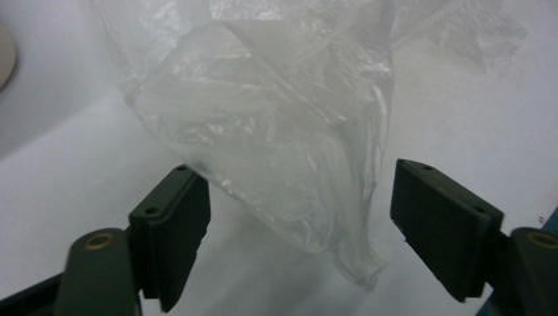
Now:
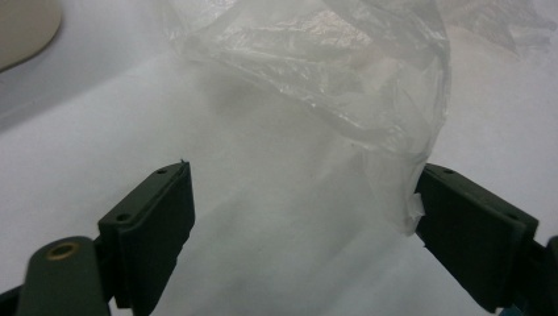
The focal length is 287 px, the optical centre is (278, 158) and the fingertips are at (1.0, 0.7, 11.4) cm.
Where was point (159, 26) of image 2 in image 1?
[113, 63]
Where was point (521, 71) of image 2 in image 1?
[488, 84]
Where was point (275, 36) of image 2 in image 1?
[233, 63]
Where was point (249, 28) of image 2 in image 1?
[206, 56]
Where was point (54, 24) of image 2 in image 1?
[8, 65]
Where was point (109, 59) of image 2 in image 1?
[68, 98]
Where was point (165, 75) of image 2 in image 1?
[123, 112]
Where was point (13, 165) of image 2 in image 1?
out of view
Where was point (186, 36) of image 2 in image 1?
[133, 80]
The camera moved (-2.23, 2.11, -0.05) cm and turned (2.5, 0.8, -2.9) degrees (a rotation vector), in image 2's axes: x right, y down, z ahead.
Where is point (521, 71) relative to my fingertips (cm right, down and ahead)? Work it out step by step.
In image 1: (488, 84)
Lens distortion: small
With the camera's turn undone = (488, 84) rotated by (-2.5, -0.8, 2.9) degrees = (483, 108)
Disparity in x = 483 - 521 = -38 px
Pixels from centre = 483 - 278 = 205 px
Depth = (focal length * move right - pixels from centre * move ahead) / disparity = (287 * (-2.23) - 205 * (-0.05)) / (-38) = (-640.01 - (-10.25)) / (-38) = -629.76 / (-38) = 16.6 cm
Right of the camera ~ 14.2 cm
Down from the camera ~ -5.1 cm
From the fingertips = (right, down, depth) - fingertips = (14.2, -5.1, 16.6) - (1.0, 0.7, 11.4) = (13.2, -5.8, 5.2) cm
Between the fingers? no
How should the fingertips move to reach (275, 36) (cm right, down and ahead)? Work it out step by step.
In image 1: (233, 63)
Lens distortion: small
With the camera's turn undone = (233, 63) rotated by (-2.5, -0.8, 2.9) degrees = (234, 74)
Disparity in x = 234 - 275 = -41 px
Pixels from centre = 234 - 278 = -44 px
Depth = (focal length * move right - pixels from centre * move ahead) / disparity = (287 * (-2.23) - (-44) * (-0.05)) / (-41) = (-640.01 - 2.2) / (-41) = -642.21 / (-41) = 15.7 cm
Right of the camera = (x - centre x) * depth / focal length = (275 - 278) * 15.7 / 287 = -0.2 cm
Down from the camera = (y - centre y) * depth / focal length = (36 - 158) * 15.7 / 287 = -6.7 cm
From the fingertips = (right, down, depth) - fingertips = (-0.2, -6.7, 15.7) - (1.0, 0.7, 11.4) = (-1.2, -7.4, 4.3) cm
Between the fingers? no
